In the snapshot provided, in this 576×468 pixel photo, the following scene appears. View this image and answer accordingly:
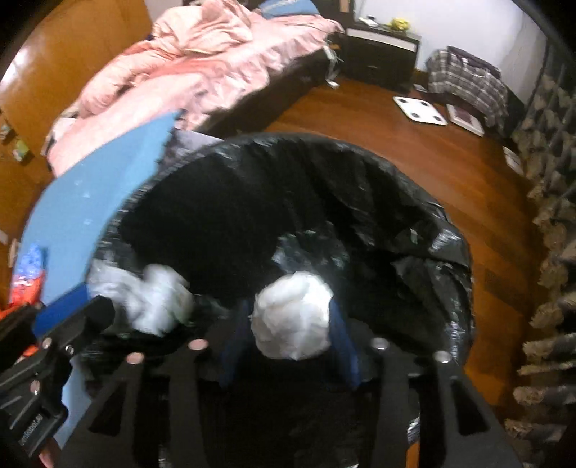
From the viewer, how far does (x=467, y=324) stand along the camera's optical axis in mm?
106

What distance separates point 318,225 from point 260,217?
7.6 cm

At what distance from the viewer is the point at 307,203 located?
269mm

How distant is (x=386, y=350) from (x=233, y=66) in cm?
97.0

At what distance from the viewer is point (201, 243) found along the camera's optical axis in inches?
10.37

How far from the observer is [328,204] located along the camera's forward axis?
0.847 feet

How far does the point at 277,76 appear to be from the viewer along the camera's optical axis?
0.837 m

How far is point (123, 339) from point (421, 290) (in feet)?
0.795

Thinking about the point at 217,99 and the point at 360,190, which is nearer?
the point at 360,190

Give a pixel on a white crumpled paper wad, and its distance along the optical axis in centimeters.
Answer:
(291, 317), 10.7 centimeters

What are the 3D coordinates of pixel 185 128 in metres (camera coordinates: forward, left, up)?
(0.631, 0.355, 0.405)

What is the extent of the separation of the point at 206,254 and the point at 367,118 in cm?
115.0

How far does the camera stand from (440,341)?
4.17 inches

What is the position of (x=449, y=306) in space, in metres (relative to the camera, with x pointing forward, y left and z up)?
(0.115, -0.108, -0.041)

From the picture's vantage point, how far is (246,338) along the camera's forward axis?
95 mm

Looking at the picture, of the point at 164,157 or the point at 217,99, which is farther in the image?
the point at 217,99

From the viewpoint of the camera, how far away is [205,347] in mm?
76

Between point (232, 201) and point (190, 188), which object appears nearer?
point (190, 188)
